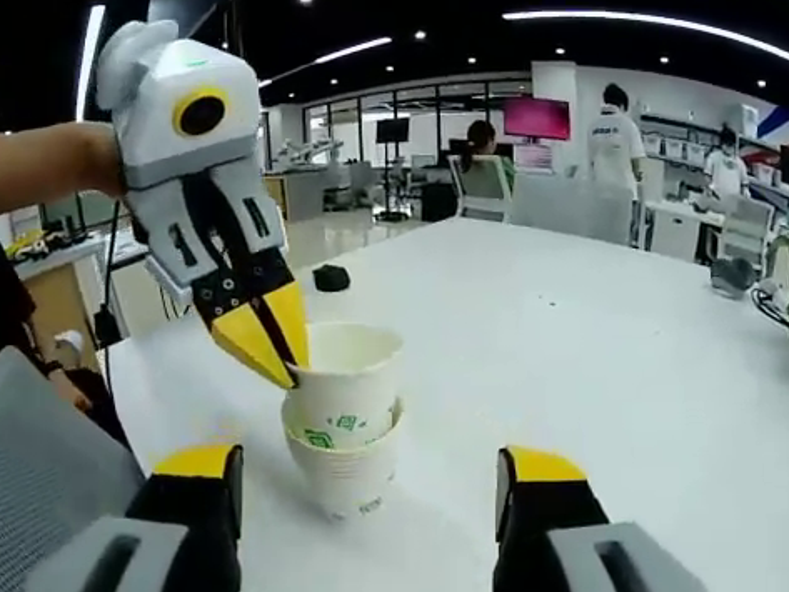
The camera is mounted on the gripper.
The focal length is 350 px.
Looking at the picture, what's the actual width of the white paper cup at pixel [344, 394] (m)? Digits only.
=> 0.050
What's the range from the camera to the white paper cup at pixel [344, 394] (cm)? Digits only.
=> 16.2
